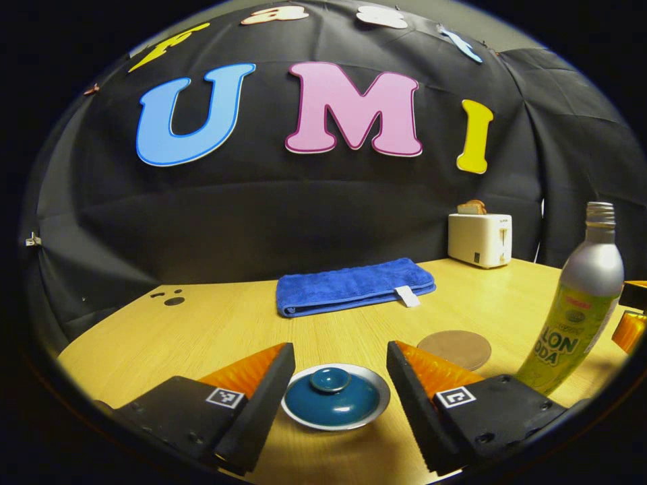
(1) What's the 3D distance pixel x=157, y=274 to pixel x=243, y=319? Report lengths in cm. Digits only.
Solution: 37.7
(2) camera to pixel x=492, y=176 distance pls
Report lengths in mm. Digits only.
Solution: 559
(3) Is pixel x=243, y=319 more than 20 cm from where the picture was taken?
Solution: Yes.
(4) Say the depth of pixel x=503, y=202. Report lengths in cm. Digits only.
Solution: 59.8
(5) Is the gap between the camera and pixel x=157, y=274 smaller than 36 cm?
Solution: No.
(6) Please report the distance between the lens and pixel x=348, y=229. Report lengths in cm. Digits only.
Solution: 54.9
